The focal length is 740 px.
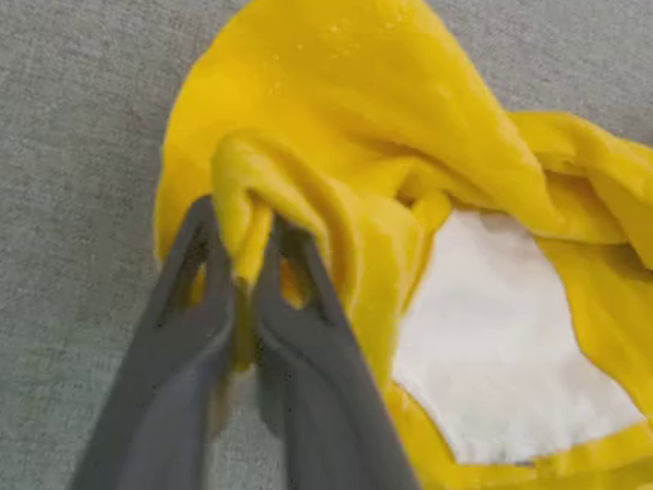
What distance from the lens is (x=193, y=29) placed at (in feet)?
0.529

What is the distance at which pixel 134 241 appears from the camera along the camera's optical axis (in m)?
0.152

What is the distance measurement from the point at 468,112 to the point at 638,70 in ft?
0.380

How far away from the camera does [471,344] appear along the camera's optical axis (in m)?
0.175

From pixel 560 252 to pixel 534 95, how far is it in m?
0.048

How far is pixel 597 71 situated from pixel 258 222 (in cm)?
17.4

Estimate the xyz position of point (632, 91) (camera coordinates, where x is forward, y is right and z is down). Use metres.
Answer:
(0.239, 0.094, -0.049)

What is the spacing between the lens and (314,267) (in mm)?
90

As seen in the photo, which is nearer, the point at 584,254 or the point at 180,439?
the point at 180,439

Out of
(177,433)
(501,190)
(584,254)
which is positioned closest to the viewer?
(177,433)

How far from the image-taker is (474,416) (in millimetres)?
168

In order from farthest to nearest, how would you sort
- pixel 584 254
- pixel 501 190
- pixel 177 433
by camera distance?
pixel 584 254 > pixel 501 190 > pixel 177 433

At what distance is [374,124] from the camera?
15.0 cm

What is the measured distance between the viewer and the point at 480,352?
0.176 m

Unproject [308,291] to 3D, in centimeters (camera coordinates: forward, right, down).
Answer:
(9.0, -0.2, 0.5)

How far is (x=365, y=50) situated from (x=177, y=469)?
94 millimetres

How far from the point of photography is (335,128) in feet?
0.489

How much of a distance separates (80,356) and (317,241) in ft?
0.237

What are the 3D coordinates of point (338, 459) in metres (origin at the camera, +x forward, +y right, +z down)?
(0.069, 0.001, 0.019)

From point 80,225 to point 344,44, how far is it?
6.4cm

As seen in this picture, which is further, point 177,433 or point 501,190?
point 501,190

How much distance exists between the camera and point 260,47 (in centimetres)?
13.9
